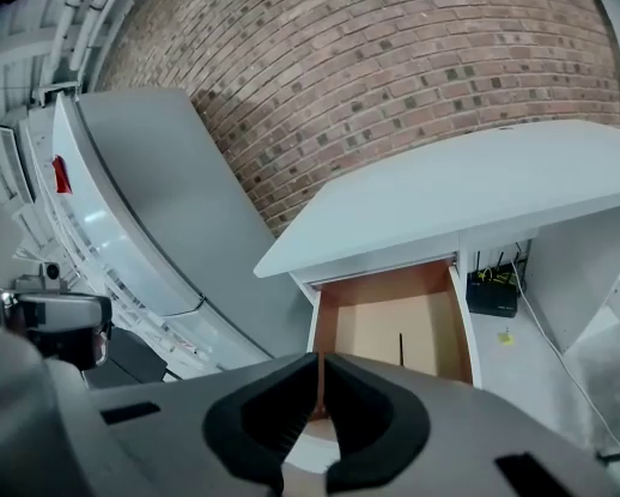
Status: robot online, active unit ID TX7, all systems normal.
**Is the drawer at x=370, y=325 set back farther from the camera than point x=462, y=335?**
Yes.

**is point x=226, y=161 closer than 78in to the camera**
Yes.

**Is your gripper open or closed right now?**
Your gripper looks closed or nearly closed, with its fingertips close together.

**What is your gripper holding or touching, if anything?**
Nothing that can be seen

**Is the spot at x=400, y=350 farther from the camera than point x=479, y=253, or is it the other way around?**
Point x=479, y=253 is further away.

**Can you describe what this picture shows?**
Your gripper is in front of a white desk with an open drawer holding a thin dark object, beside a white fridge-like appliance and a brick wall, with a black device with antennas under the desk.

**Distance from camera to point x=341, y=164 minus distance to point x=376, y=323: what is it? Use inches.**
It's 13.4in deeper.

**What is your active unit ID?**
The active unit ID is TX7.

